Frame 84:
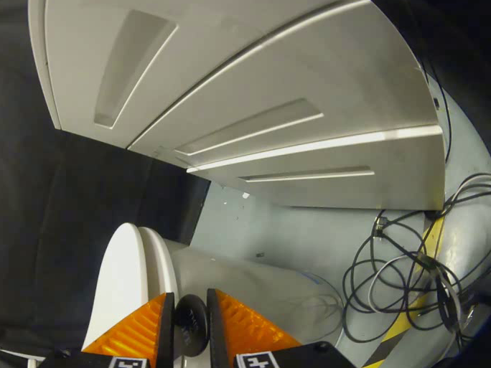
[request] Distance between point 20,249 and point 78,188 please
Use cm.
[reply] 41.4 centimeters
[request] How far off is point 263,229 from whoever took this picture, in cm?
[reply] 71.9 centimeters
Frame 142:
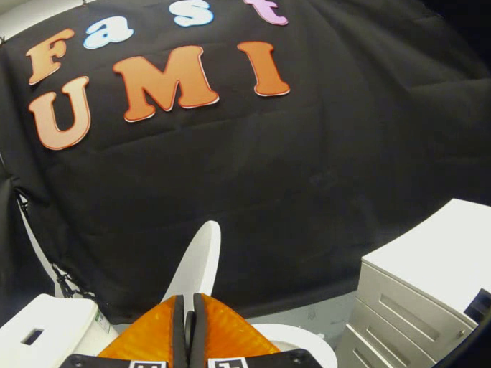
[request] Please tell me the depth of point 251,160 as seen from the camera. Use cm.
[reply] 96.7 centimeters
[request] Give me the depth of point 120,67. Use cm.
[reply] 76.7 centimeters
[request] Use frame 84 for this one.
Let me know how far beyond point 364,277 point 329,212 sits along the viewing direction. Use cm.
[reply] 16.7 centimeters
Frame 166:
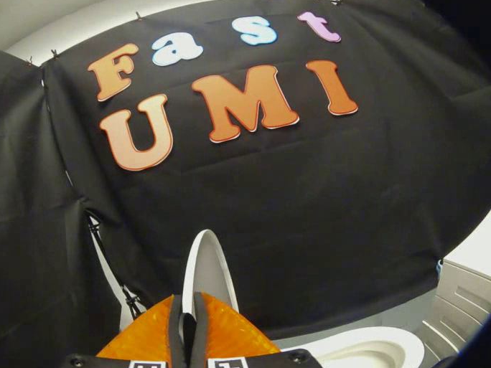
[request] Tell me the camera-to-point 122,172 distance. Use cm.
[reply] 94.7 centimeters
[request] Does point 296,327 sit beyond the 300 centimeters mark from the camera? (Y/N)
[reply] N
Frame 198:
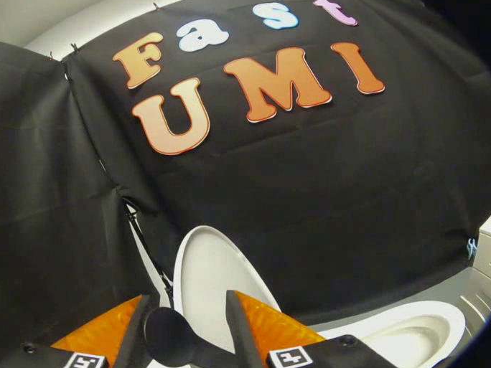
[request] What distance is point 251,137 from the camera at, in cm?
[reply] 94.2 centimeters
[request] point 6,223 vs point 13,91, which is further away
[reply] point 13,91
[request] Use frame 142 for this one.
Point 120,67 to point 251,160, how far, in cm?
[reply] 70.9 centimeters
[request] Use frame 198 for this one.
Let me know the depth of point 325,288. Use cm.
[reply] 104.8 centimeters
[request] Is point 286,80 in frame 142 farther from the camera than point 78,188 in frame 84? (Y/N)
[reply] Y
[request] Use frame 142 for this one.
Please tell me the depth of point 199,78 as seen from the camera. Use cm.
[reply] 85.9 centimeters
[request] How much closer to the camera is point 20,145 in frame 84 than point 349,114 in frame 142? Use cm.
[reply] 45.4 centimeters
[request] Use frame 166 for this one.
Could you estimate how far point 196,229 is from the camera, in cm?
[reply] 98.1 centimeters
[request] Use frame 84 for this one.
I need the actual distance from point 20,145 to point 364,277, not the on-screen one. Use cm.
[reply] 117.8 centimeters
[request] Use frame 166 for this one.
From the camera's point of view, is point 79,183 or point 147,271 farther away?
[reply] point 147,271
